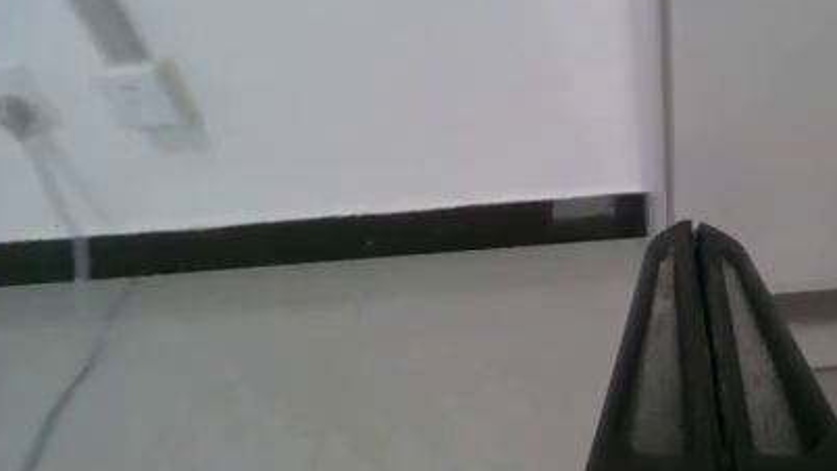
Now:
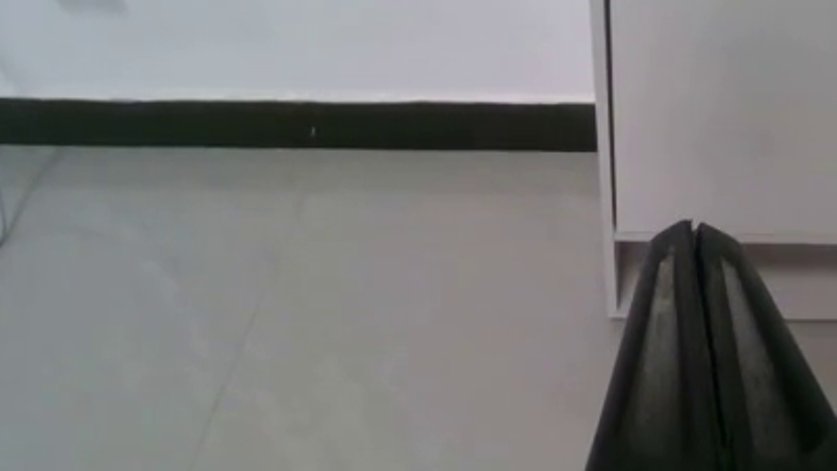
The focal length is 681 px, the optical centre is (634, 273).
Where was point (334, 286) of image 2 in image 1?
[407, 377]
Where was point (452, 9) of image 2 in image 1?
[502, 120]
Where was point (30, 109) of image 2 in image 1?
[116, 244]
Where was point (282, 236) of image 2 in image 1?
[352, 336]
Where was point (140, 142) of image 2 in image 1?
[213, 265]
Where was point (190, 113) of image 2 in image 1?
[262, 234]
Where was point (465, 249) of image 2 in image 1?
[524, 332]
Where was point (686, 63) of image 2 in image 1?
[735, 135]
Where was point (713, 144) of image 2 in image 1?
[760, 204]
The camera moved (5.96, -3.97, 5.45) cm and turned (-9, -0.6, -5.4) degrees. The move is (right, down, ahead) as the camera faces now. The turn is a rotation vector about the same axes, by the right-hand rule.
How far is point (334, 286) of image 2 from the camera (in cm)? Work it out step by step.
Match in image 1: (407, 377)
Lens distortion: small
Without the rotation = (407, 377) rotated by (9, 0.6, 5.4) degrees = (413, 248)
Parallax in x = 413 - 334 = 79 px
Pixels from centre = 413 - 634 = -221 px
Depth = (focal length * move right - pixels from centre * move ahead) / parallax = (681 * 5.96 - (-221) * 5.45) / 79 = (4058.76 - (-1204.45)) / 79 = 5263.21 / 79 = 66.6 cm
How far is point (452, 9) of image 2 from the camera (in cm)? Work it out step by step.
Match in image 1: (502, 120)
Lens distortion: small
Without the rotation = (502, 120) rotated by (9, 0.6, 5.4) degrees = (524, -9)
Parallax in x = 524 - 452 = 72 px
Pixels from centre = 524 - 634 = -110 px
Depth = (focal length * move right - pixels from centre * move ahead) / parallax = (681 * 5.96 - (-110) * 5.45) / 72 = (4058.76 - (-599.5)) / 72 = 4658.26 / 72 = 64.7 cm
